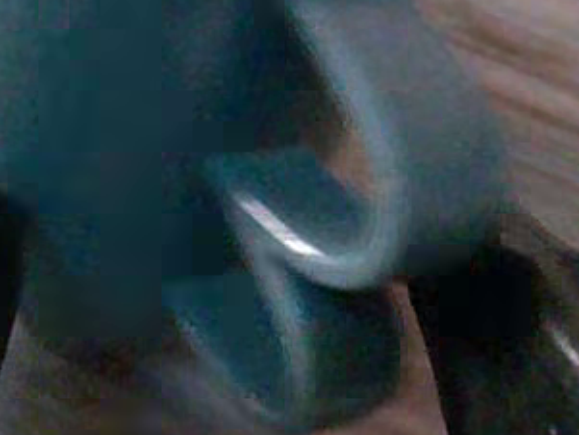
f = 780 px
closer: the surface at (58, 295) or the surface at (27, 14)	The surface at (27, 14)
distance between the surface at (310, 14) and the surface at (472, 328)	3.6 centimeters
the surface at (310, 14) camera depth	7.2 centimeters
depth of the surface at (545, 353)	7.2 centimeters
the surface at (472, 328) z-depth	8.2 centimeters
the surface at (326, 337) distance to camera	7.4 centimeters
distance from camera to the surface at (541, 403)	7.1 centimeters
